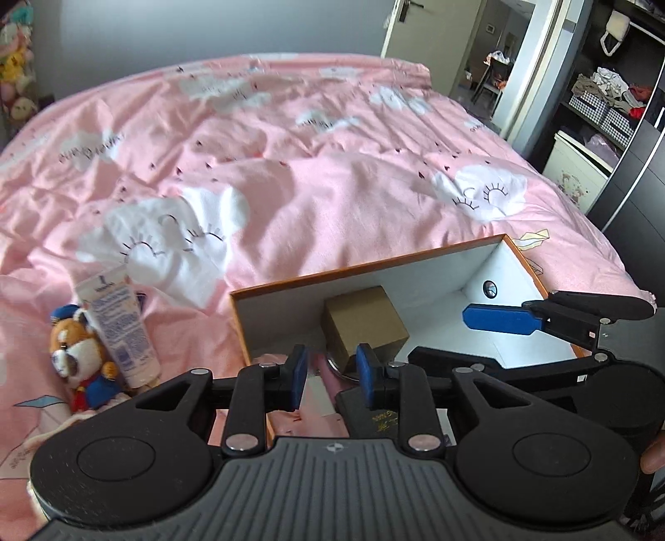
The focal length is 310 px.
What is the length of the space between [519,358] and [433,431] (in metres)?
0.34

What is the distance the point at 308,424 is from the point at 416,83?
1.28m

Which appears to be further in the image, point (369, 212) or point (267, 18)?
point (267, 18)

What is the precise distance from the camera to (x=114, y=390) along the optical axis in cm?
21.6

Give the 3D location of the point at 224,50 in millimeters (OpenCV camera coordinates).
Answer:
(-674, -1398, 1440)

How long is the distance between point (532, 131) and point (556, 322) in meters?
2.15

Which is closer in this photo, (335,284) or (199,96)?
(335,284)

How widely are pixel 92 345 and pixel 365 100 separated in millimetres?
884

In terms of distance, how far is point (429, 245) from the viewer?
0.38 meters

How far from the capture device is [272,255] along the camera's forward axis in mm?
330

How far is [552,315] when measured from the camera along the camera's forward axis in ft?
0.52

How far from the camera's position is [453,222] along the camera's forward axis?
40.7cm

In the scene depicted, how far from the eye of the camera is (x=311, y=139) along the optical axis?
0.59 meters

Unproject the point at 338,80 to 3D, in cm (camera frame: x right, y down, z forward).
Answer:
(1.8, -70.7, 95.3)

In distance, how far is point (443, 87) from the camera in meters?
2.09

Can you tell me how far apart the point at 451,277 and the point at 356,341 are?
0.16 m

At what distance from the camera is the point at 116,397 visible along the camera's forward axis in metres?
0.22

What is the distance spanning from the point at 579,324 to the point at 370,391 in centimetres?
13.6

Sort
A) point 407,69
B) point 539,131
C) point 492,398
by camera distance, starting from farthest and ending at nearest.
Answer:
point 539,131
point 407,69
point 492,398

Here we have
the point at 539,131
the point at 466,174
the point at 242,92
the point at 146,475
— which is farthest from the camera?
the point at 539,131

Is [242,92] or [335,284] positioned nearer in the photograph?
[335,284]

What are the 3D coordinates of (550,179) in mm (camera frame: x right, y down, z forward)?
(1534, -699, 1722)

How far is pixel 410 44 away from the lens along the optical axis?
1690 mm
